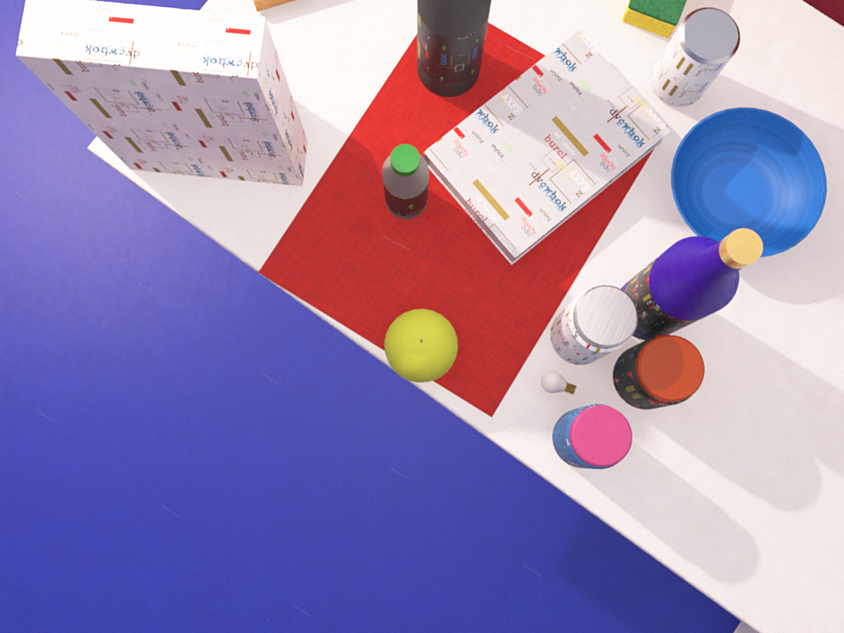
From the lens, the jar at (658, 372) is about 885 millimetres away.
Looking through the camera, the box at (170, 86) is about 769 millimetres away.
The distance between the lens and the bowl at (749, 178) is 1029 millimetres.
